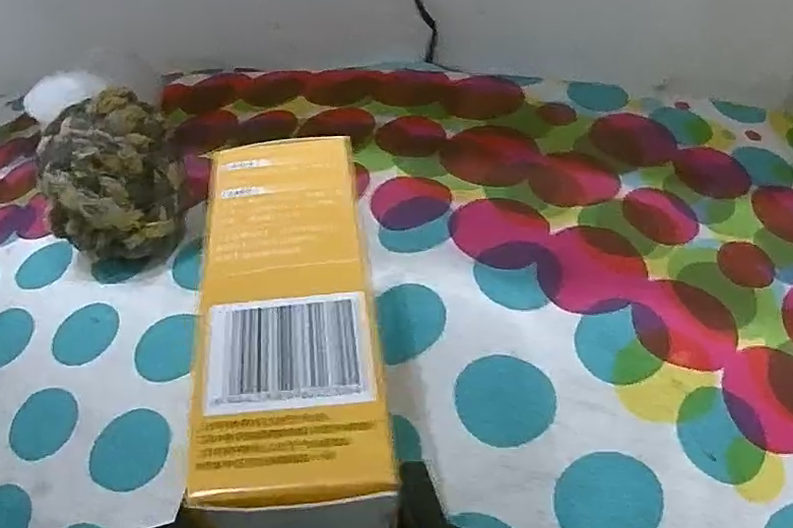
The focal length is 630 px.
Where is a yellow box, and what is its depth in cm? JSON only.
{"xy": [289, 466], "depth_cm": 8.5}
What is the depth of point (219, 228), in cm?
11.5
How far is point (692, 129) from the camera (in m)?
0.185
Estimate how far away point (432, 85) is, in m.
0.233
